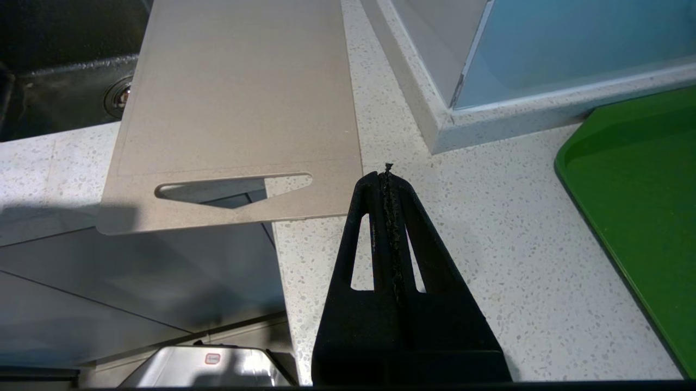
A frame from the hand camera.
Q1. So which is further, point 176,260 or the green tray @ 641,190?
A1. point 176,260

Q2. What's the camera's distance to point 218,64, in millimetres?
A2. approx. 408 millimetres

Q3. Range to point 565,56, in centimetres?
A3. approx. 29.6 centimetres

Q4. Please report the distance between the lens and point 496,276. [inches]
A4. approx. 11.6 inches

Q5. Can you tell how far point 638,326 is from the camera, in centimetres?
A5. approx. 27.7 centimetres

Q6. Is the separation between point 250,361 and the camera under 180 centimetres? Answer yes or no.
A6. yes

